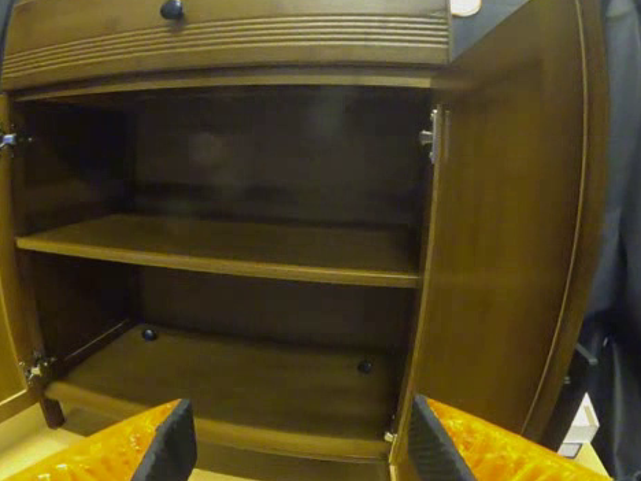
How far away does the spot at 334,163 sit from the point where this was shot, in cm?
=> About 75.6 cm from the camera.
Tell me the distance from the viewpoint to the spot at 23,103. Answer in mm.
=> I'd estimate 475 mm.
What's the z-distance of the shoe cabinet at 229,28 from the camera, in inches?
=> About 15.3 in from the camera.
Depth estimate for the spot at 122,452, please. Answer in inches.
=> About 4.2 in.
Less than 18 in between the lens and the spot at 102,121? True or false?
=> false
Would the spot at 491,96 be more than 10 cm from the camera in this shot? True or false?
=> true
